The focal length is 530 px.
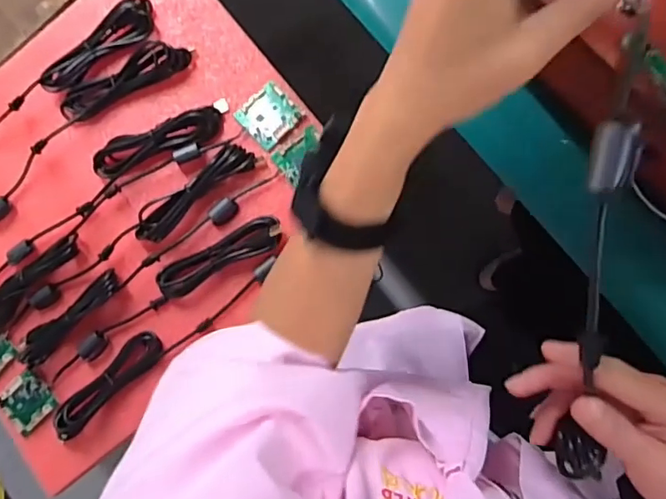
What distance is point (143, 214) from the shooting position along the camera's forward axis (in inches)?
22.56

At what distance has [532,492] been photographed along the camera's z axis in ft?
1.09

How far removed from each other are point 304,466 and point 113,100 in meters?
0.51

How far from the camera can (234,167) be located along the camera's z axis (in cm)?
57.4

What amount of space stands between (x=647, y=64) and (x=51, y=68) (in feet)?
1.97

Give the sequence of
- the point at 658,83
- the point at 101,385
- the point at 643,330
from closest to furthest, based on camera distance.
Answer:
the point at 658,83, the point at 643,330, the point at 101,385

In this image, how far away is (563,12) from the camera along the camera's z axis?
0.710 feet

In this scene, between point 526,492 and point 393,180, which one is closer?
point 393,180

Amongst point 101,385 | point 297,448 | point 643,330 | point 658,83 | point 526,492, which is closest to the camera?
point 297,448

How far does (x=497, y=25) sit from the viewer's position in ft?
0.70

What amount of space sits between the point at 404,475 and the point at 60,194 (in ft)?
1.69

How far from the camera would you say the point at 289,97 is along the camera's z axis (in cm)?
59.3

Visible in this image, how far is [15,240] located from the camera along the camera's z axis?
61.5 cm

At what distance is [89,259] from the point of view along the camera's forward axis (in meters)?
0.60

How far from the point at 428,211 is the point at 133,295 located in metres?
0.62

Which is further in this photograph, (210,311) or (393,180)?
(210,311)

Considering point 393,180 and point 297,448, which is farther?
point 393,180

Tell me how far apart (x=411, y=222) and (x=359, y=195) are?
2.579 ft

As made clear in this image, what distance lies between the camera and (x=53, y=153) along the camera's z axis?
606 mm

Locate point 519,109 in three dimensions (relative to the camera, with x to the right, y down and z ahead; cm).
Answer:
(12.4, -9.3, 35.9)

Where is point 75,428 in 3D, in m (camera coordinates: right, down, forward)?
(-0.282, 0.197, 0.577)

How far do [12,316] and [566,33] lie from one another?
2.051ft

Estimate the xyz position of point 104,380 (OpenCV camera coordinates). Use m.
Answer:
(-0.249, 0.142, 0.573)
